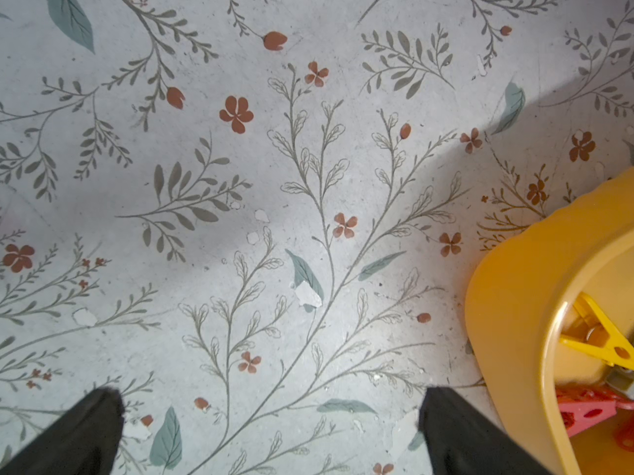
The distance between the camera and pixel (437,105) comes out to 18.0 centimetres.
The z-distance from the camera to pixel (571,250) is 13.8 centimetres.
Pixel (96,293) appears at a camera distance of 15.9 centimetres.
Measured from the camera, pixel (392,4) is 16.8 centimetres away.
Measured from the camera, pixel (282,216) is 17.3 centimetres away.
